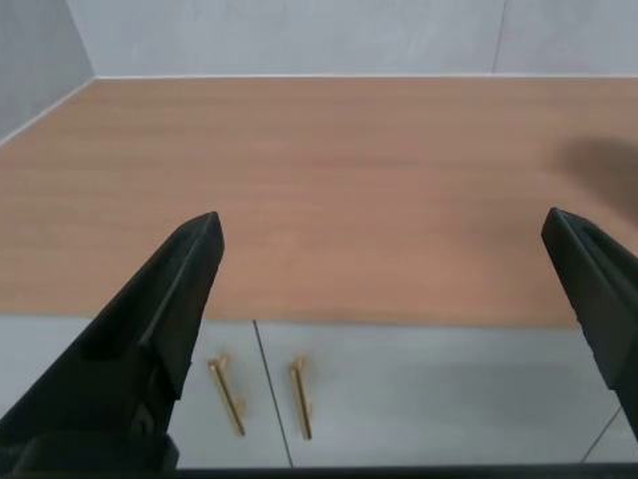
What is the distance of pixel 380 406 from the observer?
0.503 meters

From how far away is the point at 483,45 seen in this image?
78.9 centimetres

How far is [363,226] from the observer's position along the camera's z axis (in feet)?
1.544

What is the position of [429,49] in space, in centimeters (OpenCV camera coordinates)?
(21.4, -36.3, 80.5)

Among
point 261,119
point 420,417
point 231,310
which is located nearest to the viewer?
point 231,310

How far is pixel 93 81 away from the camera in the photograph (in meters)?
0.894

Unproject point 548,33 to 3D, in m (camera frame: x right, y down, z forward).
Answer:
(0.429, -0.385, 0.763)

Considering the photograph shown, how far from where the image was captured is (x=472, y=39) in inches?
30.88

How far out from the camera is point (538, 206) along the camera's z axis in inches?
19.07

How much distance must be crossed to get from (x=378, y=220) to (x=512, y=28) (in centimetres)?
55.2

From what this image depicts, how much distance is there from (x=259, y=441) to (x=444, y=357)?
0.312 m

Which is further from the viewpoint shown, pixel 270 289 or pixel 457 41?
pixel 457 41

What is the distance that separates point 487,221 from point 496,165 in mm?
136

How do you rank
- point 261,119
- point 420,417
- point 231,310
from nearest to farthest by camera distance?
point 231,310, point 420,417, point 261,119

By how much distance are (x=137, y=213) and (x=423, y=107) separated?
489 millimetres

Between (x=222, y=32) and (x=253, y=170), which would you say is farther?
(x=222, y=32)

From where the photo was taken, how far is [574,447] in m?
0.571

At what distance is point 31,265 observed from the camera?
17.74 inches

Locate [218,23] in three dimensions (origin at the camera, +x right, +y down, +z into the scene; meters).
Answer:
(-0.185, -0.403, 0.814)

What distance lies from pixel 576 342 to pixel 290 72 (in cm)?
70.8

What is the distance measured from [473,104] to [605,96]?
9.84 inches

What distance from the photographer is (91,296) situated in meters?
0.410

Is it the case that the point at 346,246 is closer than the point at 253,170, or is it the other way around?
the point at 346,246
